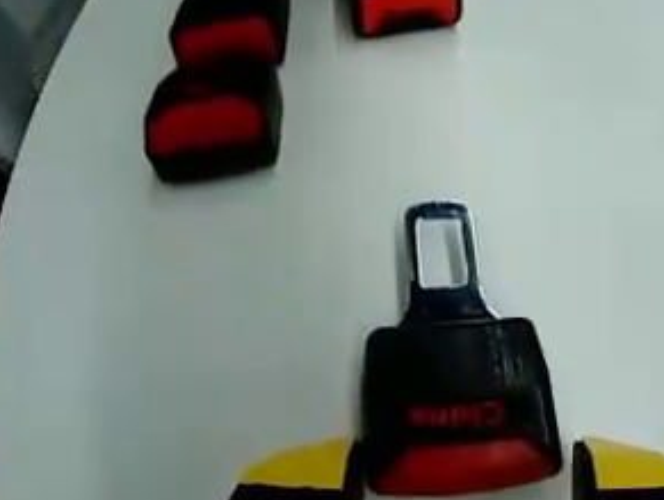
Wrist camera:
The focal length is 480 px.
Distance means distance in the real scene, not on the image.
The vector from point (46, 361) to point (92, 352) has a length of 0.025 meters.
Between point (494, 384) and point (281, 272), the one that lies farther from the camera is point (281, 272).
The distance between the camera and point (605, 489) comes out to 0.076 meters.
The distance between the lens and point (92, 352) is 0.167 meters.
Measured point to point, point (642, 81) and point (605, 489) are 0.196 meters apart.
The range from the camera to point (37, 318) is 0.178 meters.
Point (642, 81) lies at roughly 0.187 meters from the camera.
